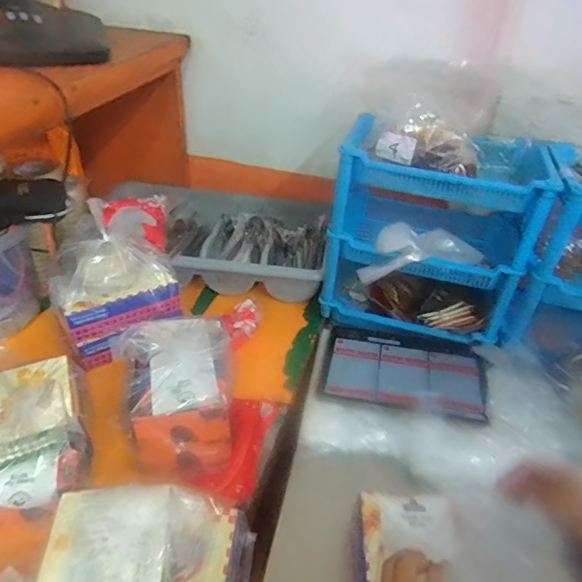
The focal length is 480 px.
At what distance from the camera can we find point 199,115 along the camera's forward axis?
1050 mm

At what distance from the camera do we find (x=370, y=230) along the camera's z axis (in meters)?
0.724

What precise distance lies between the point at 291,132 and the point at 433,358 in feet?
1.855

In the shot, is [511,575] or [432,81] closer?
[511,575]

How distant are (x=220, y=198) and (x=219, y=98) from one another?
0.211 meters

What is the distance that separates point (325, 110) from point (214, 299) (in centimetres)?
43.2

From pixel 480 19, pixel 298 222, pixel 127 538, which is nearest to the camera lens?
pixel 127 538

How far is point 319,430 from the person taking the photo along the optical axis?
25.59 inches

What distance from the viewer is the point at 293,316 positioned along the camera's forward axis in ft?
2.817

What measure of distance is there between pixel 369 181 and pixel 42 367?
49.4 centimetres

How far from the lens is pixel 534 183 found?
0.627 meters

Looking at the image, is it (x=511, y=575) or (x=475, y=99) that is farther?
(x=475, y=99)

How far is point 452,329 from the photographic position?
79.5 cm

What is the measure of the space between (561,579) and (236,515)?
0.373 meters

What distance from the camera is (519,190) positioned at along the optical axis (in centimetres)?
63.4

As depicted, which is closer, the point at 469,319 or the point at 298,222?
the point at 469,319

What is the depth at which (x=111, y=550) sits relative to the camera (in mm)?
416

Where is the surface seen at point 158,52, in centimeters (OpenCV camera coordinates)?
(-23.8, -43.0, 86.2)

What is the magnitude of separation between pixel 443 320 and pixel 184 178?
0.608m

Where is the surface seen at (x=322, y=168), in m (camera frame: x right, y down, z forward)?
(0.070, -0.270, 1.054)

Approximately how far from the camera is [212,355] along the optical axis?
0.613 metres

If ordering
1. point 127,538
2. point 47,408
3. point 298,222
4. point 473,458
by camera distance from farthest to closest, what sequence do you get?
point 298,222, point 473,458, point 47,408, point 127,538

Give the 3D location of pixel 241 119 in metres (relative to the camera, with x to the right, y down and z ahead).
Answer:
(-0.107, -0.372, 1.037)
